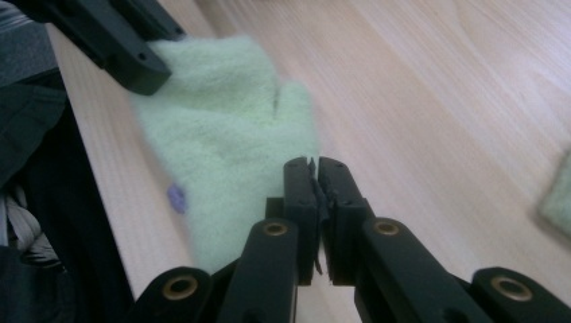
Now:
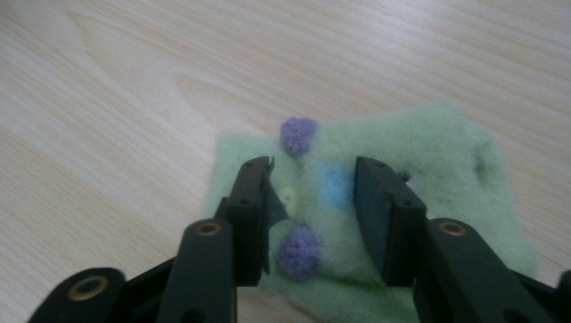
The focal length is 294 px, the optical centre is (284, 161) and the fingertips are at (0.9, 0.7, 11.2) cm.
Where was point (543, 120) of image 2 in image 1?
out of view
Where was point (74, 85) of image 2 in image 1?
[449, 44]
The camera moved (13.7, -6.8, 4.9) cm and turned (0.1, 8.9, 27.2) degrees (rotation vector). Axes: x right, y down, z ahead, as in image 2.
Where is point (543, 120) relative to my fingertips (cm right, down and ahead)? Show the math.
Same point in image 1: out of view, so can't triangulate
Depth ≈ 13.4 cm
Right of the camera = (x - centre x) × depth / focal length = (543 - 284) × 13.4 / 294 = 11.8 cm
Down from the camera = (y - centre y) × depth / focal length = (120 - 161) × 13.4 / 294 = -1.9 cm
From the fingertips = (right, down, depth) - fingertips = (11.8, -1.9, 13.4) - (0.9, 0.7, 11.2) = (10.9, -2.6, 2.2) cm
Between the fingers? no
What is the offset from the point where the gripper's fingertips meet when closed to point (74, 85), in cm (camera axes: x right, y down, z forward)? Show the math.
Same point in image 1: (449, 44)
Lens distortion: small
Corrected for the turn = (449, 44) rotated by (-0.1, -8.9, -27.2) degrees = (329, 2)
Parallax in x = 329 - 74 = 255 px
Pixels from centre = 329 - 284 = 45 px
Depth = (focal length × move right - pixels from centre × move ahead) / parallax = (294 × 13.7 - 45 × 4.9) / 255 = (4027.8 - 220.5) / 255 = 3807.3 / 255 = 14.9 cm
Right of the camera ≈ -10.8 cm
Down from the camera ≈ -3.9 cm
From the fingertips = (right, down, depth) - fingertips = (-10.8, -3.9, 14.9) - (0.9, 0.7, 11.2) = (-11.7, -4.6, 3.7) cm
Between the fingers? no
